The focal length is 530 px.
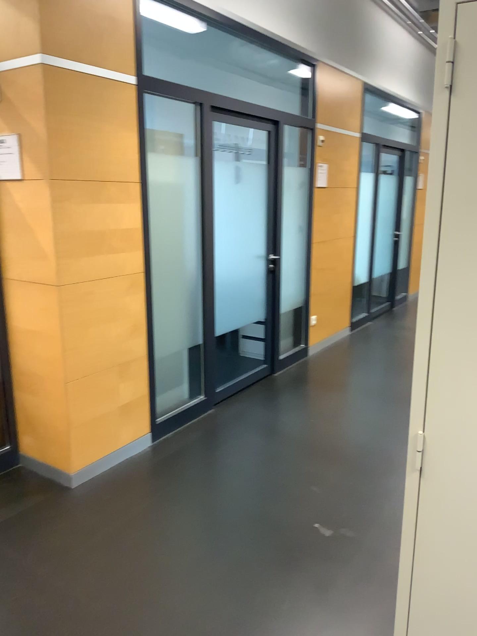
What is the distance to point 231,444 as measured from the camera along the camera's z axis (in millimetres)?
3260

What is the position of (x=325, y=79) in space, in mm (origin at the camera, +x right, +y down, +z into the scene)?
(808, -2125, 4859)

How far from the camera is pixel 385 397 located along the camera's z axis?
3.98m

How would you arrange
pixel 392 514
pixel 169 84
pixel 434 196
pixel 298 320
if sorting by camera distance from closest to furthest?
1. pixel 434 196
2. pixel 392 514
3. pixel 169 84
4. pixel 298 320

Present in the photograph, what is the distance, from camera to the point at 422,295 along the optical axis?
45.4 inches

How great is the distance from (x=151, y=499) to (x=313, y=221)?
9.85 feet

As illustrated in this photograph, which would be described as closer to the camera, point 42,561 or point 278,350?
point 42,561

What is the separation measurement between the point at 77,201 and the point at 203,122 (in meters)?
1.17

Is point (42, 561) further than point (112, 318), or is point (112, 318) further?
point (112, 318)

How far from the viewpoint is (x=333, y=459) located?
3072 mm

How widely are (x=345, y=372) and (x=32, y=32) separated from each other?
3.34 metres

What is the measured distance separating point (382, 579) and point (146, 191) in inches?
92.3

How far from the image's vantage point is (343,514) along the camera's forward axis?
2535 millimetres

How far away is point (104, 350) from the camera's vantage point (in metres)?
2.89

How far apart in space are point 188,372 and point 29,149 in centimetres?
178

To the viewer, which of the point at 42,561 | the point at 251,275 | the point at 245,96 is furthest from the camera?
the point at 251,275

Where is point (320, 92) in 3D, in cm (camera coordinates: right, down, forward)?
(75, -197, 476)

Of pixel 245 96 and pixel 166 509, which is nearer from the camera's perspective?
pixel 166 509

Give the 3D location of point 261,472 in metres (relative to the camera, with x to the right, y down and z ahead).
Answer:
(0.13, 0.89, 2.93)

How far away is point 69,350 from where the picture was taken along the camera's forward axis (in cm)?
271

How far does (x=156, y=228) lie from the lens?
3324 mm

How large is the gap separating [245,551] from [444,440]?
4.64 ft

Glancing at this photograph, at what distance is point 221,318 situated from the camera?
4227 millimetres
